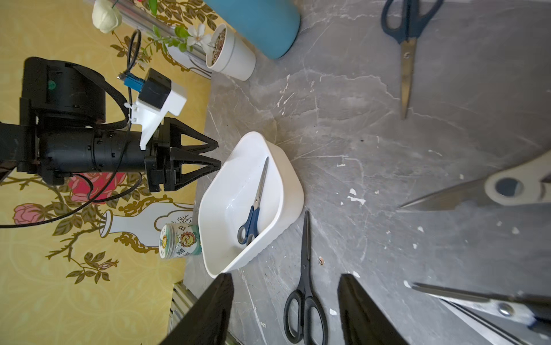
the navy-handled scissors at pixel <406, 34> left/right of gripper: right
end-effector offset to the black scissors at pixel <303, 295>: right by 3.0cm; down by 18.3cm; forward by 11.4cm
TCP advance needed to reach the navy-handled scissors at pixel <406, 34>: 21.8cm
gripper line to the navy-handled scissors at pixel <406, 34>, vertical (wrist cam): up by 12.4cm
